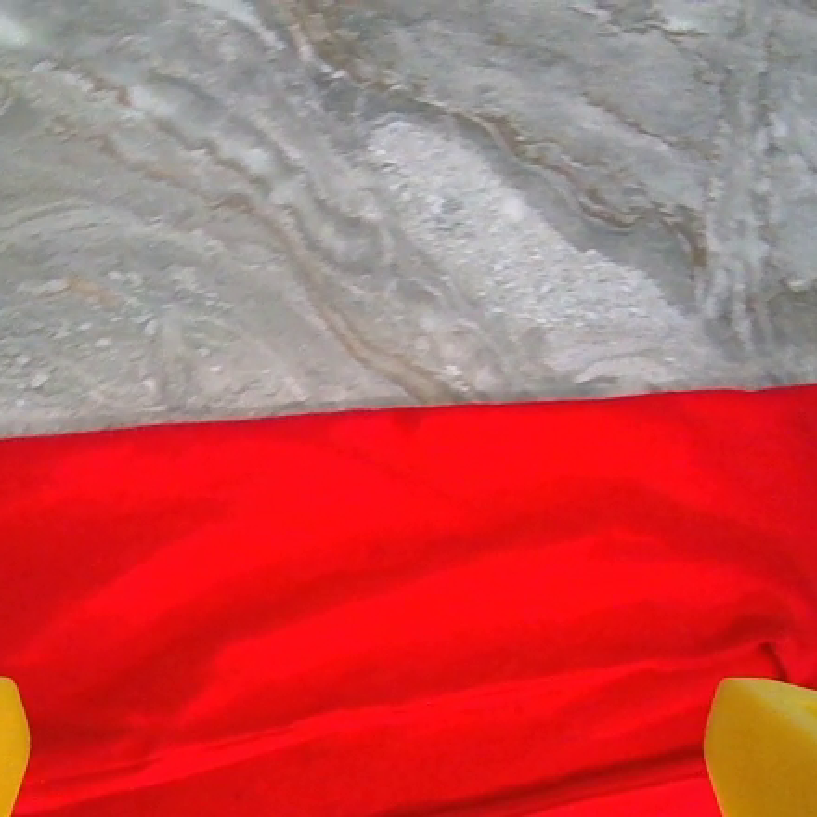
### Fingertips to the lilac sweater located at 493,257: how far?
no lilac sweater in view

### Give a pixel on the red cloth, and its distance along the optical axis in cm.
364,576, 24.5cm

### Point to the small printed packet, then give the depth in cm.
not visible

